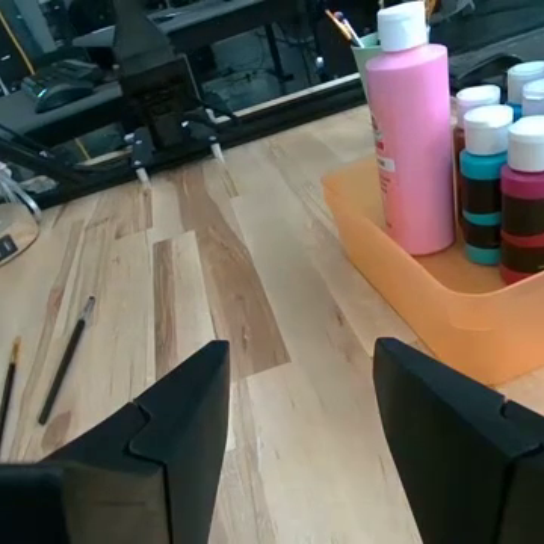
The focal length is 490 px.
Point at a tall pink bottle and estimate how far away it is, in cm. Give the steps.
Position in the image: (410, 70)
Endpoints: (375, 130), (449, 126)
Span in pixels = sqrt((449 - 375)**2 + (130 - 126)**2) = 74 px
True span ~ 4.6 cm
Depth = focal length * true span / span in pixels = 490 * 4.6 / 74 = 30.5 cm
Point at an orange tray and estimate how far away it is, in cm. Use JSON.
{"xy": [497, 330], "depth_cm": 22.4}
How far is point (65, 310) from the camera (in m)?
0.430
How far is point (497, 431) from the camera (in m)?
0.064
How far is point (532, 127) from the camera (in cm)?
25.6
